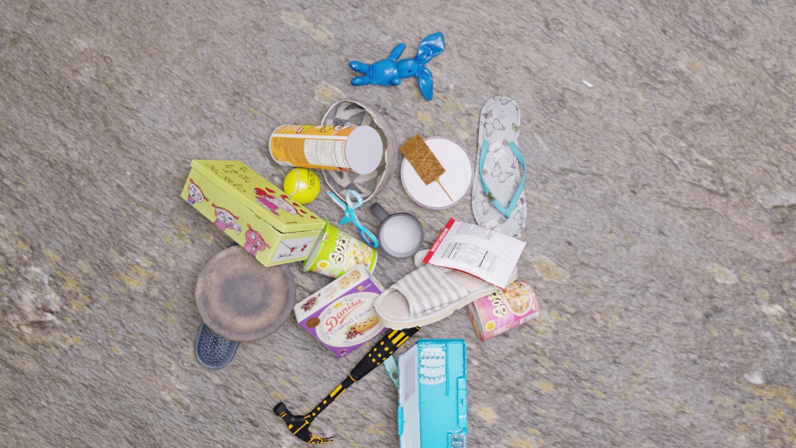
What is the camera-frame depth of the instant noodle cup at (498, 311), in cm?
101.4
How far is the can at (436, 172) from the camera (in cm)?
102.5
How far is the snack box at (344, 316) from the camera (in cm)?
100.3
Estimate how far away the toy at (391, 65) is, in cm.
101.0
